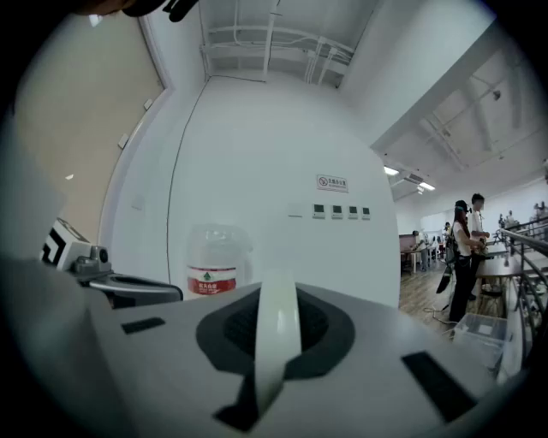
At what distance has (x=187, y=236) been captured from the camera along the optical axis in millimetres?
659

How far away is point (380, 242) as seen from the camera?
83.6 cm

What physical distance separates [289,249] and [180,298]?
650 millimetres

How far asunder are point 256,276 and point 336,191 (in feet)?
2.53

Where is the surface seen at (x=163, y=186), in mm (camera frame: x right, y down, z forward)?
(-756, -206, 687)

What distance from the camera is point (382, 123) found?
0.84 metres

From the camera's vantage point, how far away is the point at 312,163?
882 millimetres

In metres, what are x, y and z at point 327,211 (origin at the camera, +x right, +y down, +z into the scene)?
(0.330, -0.040, 0.816)

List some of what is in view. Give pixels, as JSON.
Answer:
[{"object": "white strip", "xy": [276, 318]}]

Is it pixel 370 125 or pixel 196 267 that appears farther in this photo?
pixel 370 125

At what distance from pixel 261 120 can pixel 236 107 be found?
0.969ft

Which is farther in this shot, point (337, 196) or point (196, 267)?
point (337, 196)

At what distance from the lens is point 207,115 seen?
2.821 ft

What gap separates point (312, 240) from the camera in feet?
2.50

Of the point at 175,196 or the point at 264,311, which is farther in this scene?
the point at 175,196

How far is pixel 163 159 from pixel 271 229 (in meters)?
0.95

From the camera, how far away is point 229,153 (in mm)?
807

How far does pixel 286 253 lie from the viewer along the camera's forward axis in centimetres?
72.5
